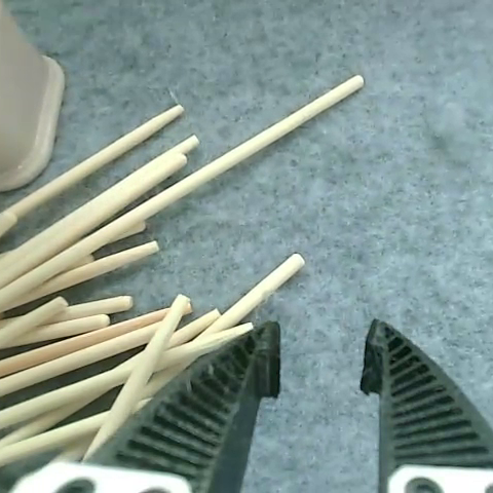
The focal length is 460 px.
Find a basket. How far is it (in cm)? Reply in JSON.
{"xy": [4, 114], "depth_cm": 16.9}
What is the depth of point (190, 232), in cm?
18.0
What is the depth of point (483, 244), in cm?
17.3
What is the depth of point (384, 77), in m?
0.207
